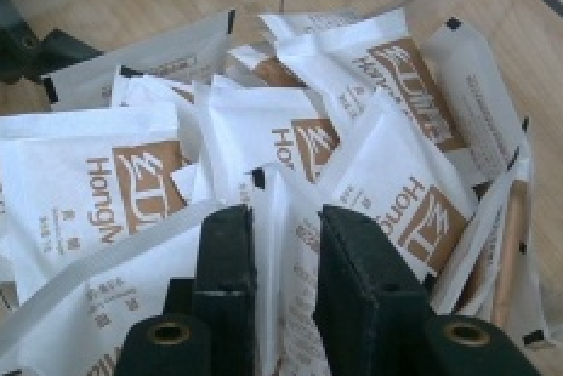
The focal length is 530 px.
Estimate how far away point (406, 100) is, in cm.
16.3
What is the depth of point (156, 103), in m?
0.154
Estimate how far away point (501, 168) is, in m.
0.149
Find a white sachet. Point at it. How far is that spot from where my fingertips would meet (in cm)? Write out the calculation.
Where the fingertips would meet: at (281, 246), depth ≈ 11.2 cm
White sachet: at (91, 161), depth ≈ 14.2 cm
Ahead = object depth - fingertip depth = 14.2 - 11.2 = 3.0 cm
Right of the fingertips ≈ -4.9 cm
Down from the fingertips ≈ -2.1 cm
Straight-line distance = √(ahead² + right² + down²) = √(3.0² + (-4.9)² + (-2.1)²) = 6.1 cm
